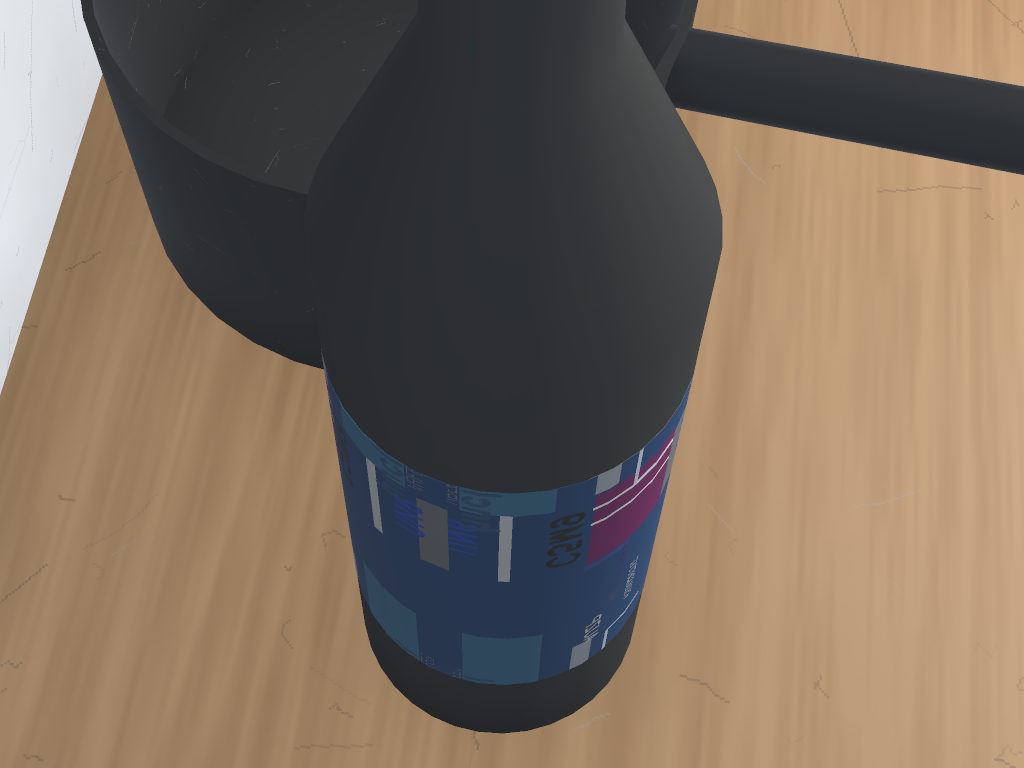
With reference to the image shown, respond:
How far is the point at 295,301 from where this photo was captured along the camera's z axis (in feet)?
1.530

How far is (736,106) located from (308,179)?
0.153 metres

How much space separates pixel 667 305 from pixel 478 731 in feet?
0.644

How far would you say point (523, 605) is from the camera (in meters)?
0.365

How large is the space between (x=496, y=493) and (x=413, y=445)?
20 millimetres

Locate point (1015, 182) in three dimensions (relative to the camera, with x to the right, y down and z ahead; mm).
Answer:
(163, -65, 538)

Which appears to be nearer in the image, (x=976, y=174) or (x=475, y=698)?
(x=475, y=698)

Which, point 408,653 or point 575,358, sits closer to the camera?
point 575,358

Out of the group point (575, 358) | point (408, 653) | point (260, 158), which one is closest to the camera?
point (575, 358)

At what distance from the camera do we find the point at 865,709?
0.451 m

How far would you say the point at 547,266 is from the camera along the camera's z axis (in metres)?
0.267

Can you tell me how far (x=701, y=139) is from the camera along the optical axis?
54.4 cm

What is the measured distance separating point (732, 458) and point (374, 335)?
223mm

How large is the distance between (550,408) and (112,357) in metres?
0.249

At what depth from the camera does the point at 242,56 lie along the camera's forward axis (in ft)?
1.811

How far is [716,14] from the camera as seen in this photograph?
57.0 centimetres

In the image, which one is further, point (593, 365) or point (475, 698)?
point (475, 698)

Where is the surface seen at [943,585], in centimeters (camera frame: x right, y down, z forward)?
(12.2, 5.7, 46.9)

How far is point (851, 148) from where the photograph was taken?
1.783 feet

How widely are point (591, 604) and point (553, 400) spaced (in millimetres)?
107

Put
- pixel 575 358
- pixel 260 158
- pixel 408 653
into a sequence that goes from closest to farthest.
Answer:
pixel 575 358 → pixel 408 653 → pixel 260 158

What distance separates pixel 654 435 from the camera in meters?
0.321

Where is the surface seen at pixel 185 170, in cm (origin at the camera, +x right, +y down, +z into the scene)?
(-8.5, -5.6, 43.3)
